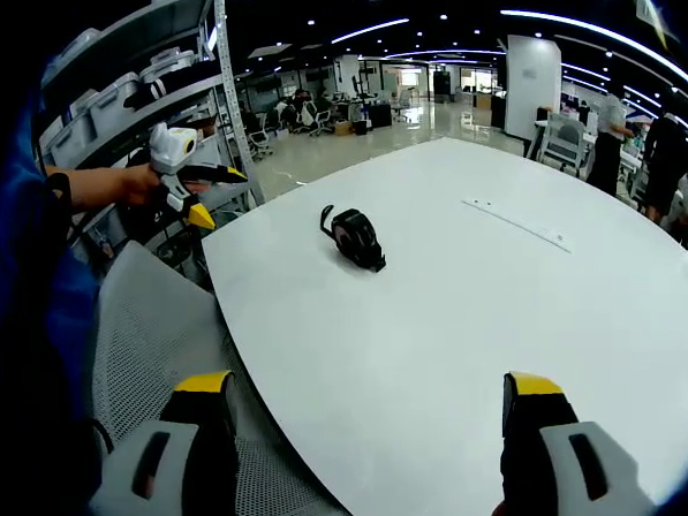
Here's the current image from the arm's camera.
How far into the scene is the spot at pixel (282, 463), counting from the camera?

It's about 20 cm away.

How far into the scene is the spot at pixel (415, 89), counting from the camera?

It's about 528 cm away.

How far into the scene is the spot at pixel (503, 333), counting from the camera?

It's about 27 cm away.

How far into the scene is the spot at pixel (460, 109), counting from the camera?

It's about 505 cm away.

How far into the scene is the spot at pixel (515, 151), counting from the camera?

It's about 309 cm away.

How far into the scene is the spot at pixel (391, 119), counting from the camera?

It's about 484 cm away.

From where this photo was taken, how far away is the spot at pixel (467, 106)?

Roughly 501 cm.

